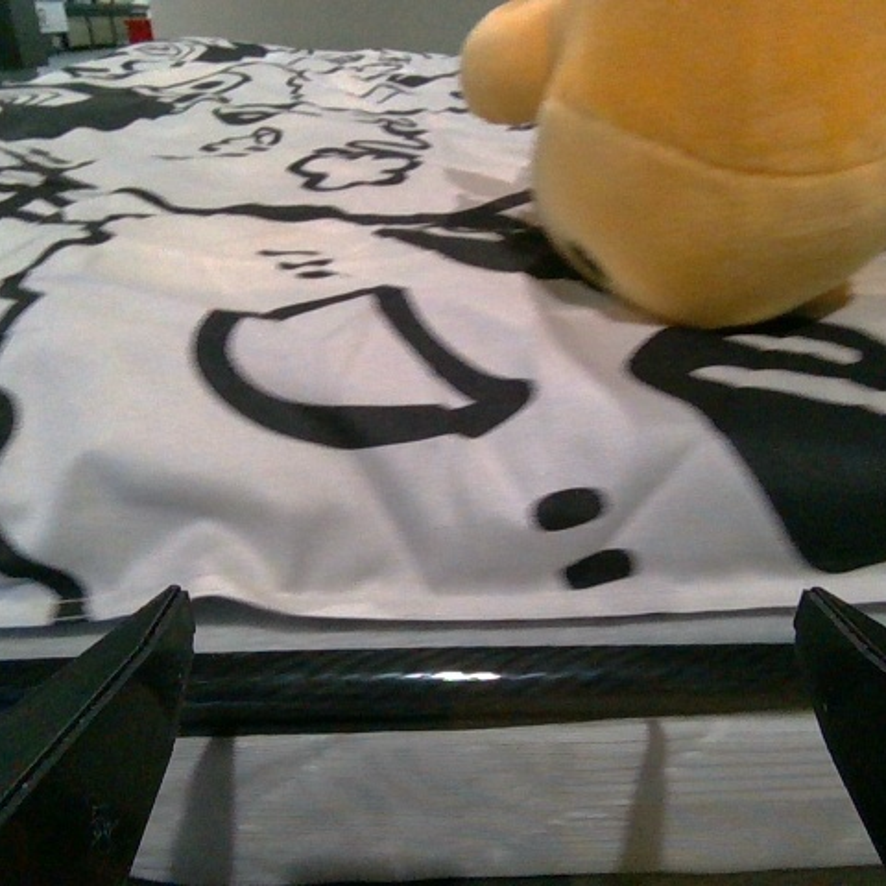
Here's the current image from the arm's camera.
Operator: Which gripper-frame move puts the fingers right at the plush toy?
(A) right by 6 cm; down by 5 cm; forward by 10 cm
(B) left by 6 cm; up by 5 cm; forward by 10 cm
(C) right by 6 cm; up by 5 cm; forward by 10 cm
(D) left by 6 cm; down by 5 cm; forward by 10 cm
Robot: C
